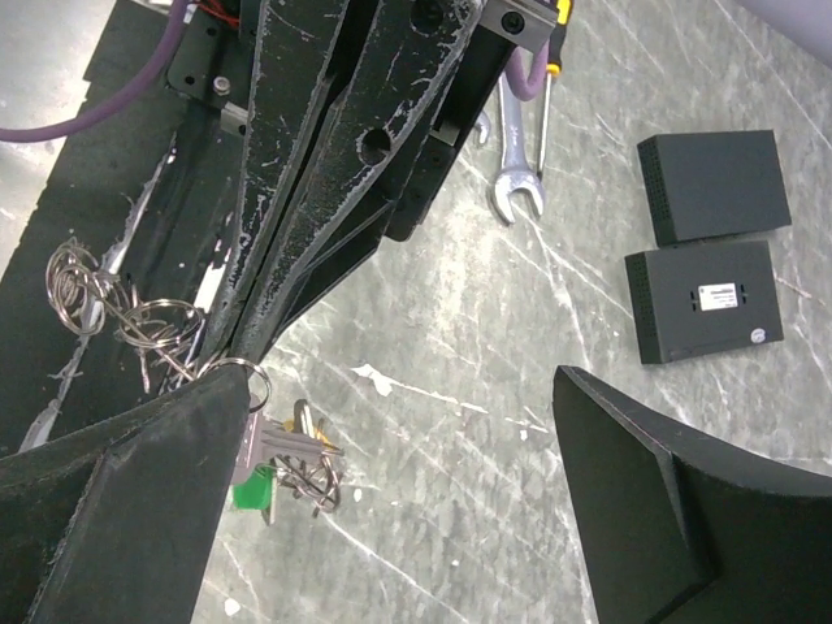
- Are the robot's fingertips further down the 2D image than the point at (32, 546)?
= no
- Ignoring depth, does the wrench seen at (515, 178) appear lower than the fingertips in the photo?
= no
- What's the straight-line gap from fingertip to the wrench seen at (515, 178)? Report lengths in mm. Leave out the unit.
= 355
